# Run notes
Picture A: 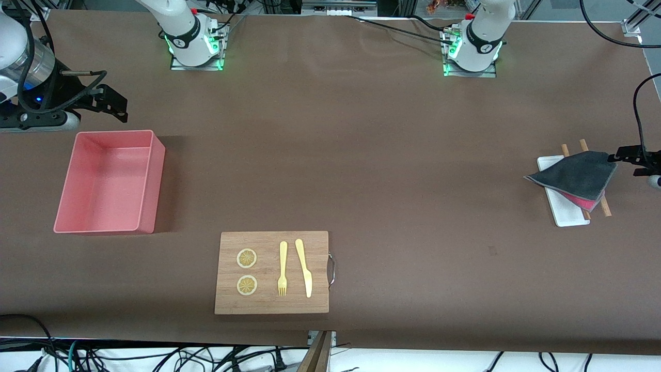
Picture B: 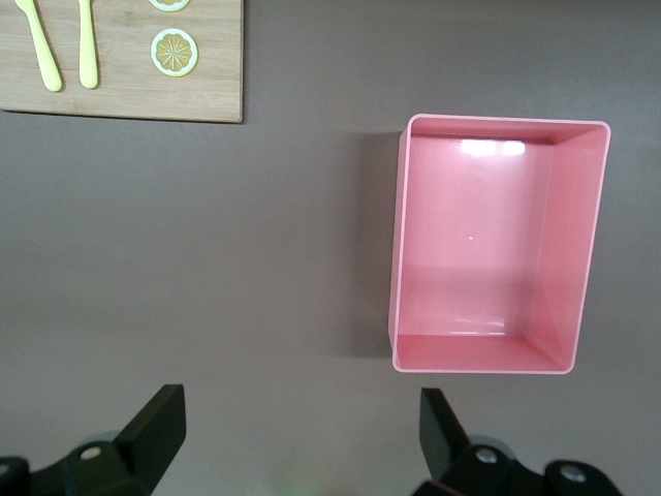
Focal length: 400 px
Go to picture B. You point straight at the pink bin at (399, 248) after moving ninety-eight millimetres to the right and twenty-one millimetres up.
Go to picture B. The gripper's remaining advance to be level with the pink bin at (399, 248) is three hundred forty-nine millimetres.
